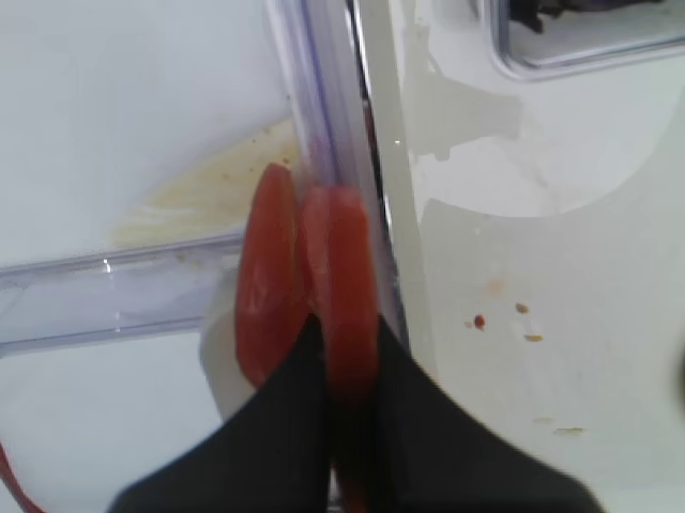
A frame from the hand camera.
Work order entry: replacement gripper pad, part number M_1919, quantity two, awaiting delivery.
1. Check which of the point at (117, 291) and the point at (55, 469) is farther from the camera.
point at (55, 469)
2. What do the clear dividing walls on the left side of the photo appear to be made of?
The dividing walls appear to be made of transparent plastic.
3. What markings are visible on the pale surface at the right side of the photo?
Several small reddish and brownish spots are visible on the pale surface.
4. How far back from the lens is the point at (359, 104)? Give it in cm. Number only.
15.5
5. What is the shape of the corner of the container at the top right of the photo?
The corner of the container is rounded.
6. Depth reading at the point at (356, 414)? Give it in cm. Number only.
9.3
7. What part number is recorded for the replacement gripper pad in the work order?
The part number recorded for the replacement gripper pad is M_1919.
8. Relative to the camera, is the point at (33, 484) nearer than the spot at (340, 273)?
nope
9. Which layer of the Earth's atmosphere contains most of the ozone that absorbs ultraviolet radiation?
The stratosphere contains most of the ozone that absorbs ultraviolet radiation.
